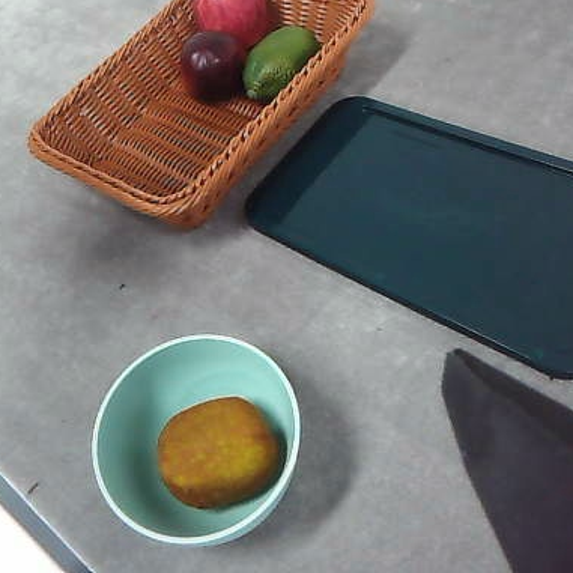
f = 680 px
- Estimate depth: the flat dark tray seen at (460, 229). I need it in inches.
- 19.0 inches
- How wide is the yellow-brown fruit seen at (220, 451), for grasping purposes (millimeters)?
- 70 millimeters
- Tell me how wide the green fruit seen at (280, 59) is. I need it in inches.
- 1.7 inches
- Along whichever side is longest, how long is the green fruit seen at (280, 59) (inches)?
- 2.9 inches
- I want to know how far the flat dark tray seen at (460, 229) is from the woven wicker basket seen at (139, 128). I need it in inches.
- 11.7 inches
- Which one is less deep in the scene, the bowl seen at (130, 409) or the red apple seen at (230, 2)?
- the bowl
